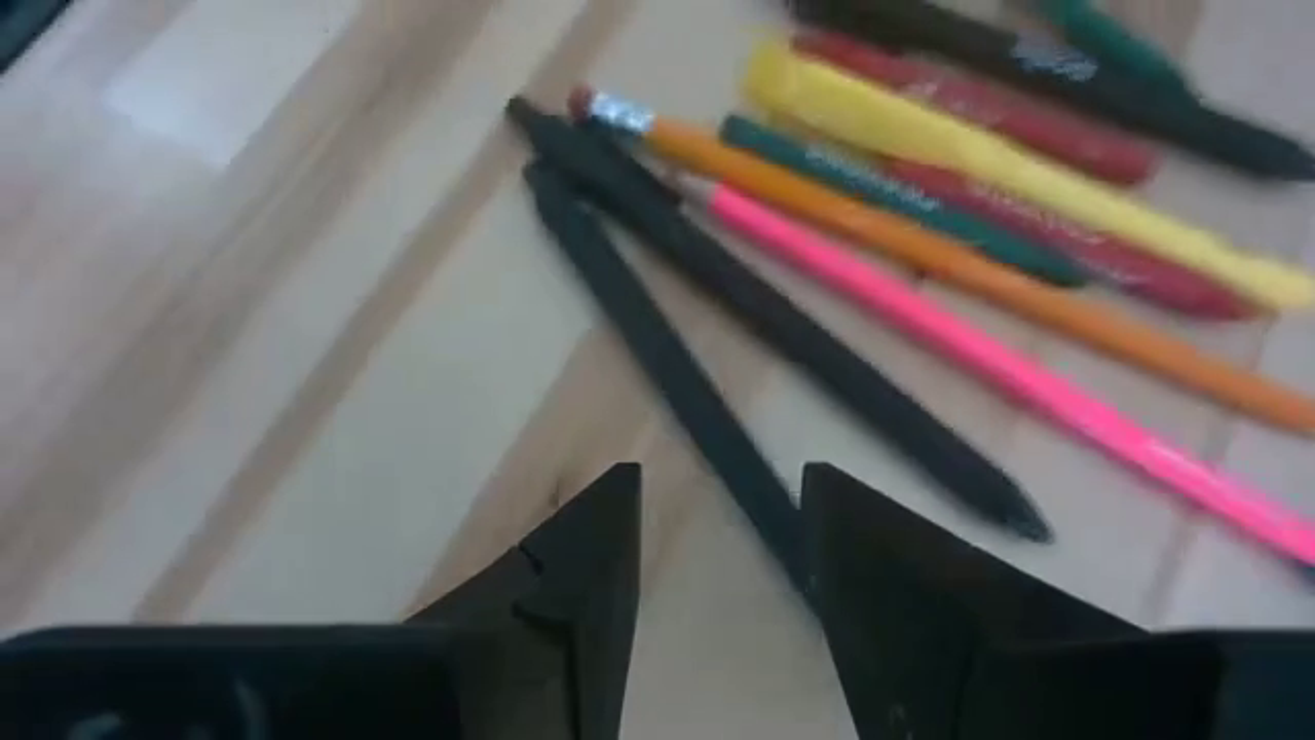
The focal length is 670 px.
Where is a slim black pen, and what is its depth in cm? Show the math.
Position in the image: (1048, 68)
Opposite edges: (1048, 95), (1065, 47)
Size in the image = sqrt((1065 - 1048)^2 + (95 - 47)^2) = 51 px
Physical size: about 1.2 cm
Depth = focal length * physical size / size in the image = 670 * 1.2 / 51 = 15.8 cm
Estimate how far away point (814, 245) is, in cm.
14.4
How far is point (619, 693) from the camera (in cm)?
8.7
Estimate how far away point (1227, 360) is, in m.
0.151
